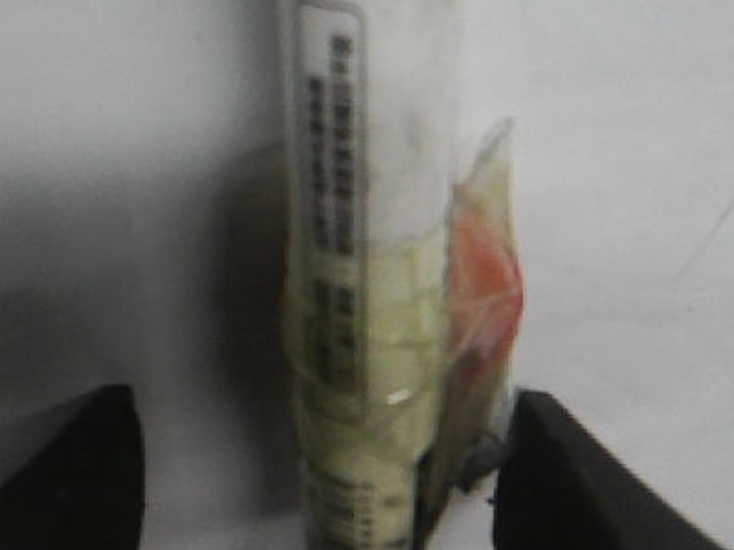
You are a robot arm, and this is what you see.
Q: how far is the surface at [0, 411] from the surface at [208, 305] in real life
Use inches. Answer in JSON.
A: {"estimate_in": 1.2}
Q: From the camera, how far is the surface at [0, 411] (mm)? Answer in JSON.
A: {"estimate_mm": 116}
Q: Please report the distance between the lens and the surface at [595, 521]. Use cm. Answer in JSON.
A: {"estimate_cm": 8.7}
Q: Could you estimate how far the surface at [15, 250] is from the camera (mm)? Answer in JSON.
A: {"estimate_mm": 101}
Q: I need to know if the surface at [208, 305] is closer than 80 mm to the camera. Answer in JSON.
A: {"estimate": false}
